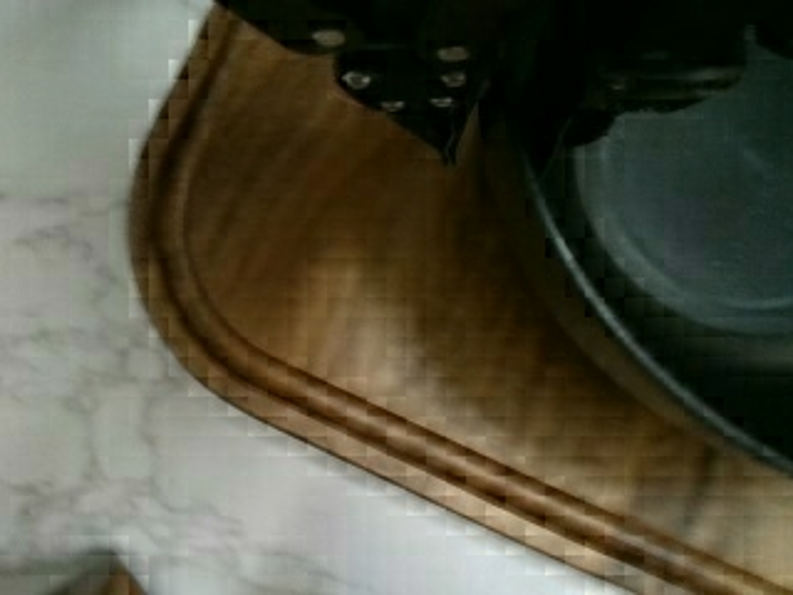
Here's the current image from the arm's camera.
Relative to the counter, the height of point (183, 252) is 0.6 in.
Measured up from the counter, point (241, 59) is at 0.6 in.
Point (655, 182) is 0.8 in above the counter.
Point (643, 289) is 0.7 in above the counter.
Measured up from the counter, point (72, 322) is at 0.0 in.
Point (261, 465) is 0.0 in above the counter.
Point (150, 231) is 0.6 in above the counter.
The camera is 8.3 in above the counter.
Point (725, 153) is 0.7 in above the counter.
